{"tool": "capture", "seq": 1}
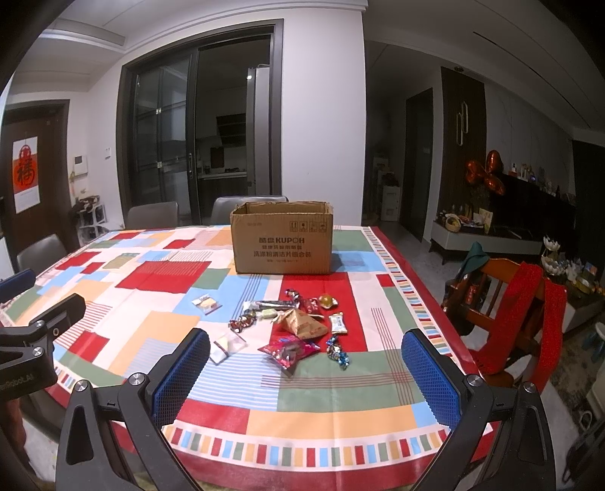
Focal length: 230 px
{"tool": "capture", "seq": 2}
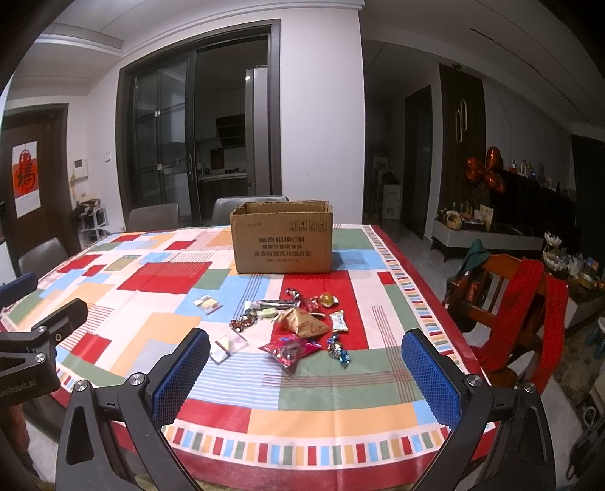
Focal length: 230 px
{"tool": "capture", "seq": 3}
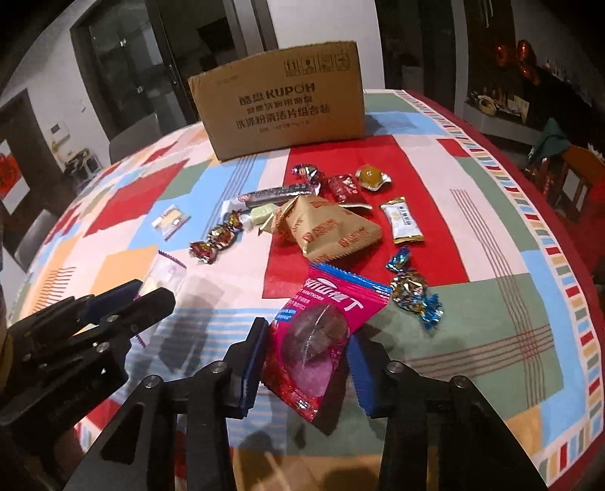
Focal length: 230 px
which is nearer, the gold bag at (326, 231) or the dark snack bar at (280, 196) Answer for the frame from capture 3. Of the gold bag at (326, 231) and the dark snack bar at (280, 196), the one in front from the camera's view is the gold bag.
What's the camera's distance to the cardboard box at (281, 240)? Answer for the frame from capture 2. The distance between the lens and the cardboard box at (281, 240) is 0.53 m.
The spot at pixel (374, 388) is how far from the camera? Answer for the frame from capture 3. The range from the camera to the spot at pixel (374, 388) is 0.07 m.
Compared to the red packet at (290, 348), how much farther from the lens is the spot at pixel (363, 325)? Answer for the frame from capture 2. Seen from the camera, the spot at pixel (363, 325) lies further off than the red packet at (290, 348) by about 0.07 m.
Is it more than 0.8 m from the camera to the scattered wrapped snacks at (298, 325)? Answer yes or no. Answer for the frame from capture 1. no
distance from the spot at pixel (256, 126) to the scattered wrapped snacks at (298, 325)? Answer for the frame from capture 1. Measured in 3D, the distance from the spot at pixel (256, 126) to the scattered wrapped snacks at (298, 325) is 1.76 m.
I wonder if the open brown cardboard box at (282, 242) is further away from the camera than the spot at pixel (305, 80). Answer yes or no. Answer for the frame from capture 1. no
